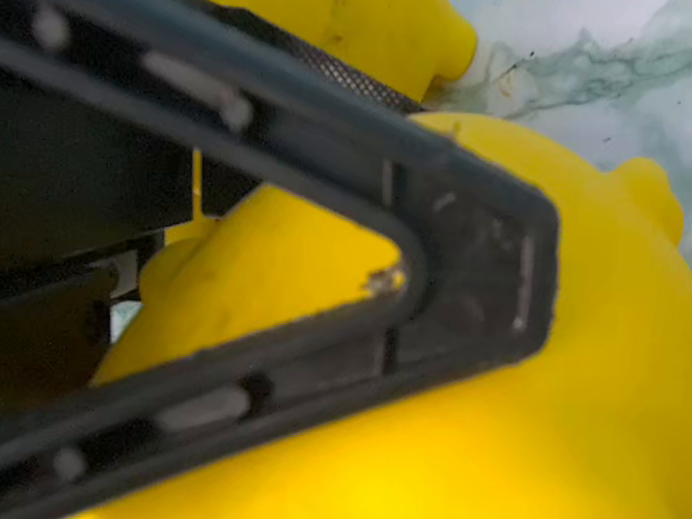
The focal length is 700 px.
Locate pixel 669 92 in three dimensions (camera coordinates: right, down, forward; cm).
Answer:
(9.1, -4.3, 18.3)

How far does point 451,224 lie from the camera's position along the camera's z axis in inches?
2.78

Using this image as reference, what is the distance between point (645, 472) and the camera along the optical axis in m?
0.07

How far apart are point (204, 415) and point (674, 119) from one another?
0.15 m

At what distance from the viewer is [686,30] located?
18.9cm

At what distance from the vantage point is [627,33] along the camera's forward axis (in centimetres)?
20.5

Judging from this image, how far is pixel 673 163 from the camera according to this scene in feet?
0.56

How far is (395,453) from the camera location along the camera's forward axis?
73 mm

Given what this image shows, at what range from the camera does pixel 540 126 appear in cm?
21.2

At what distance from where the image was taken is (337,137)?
69 millimetres

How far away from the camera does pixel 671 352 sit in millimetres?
81

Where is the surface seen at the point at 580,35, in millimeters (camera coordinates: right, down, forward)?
(78, -68, 220)

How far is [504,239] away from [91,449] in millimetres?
46

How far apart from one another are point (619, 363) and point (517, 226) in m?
0.02

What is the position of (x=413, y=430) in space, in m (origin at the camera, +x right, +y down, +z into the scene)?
(0.008, 0.017, 0.074)
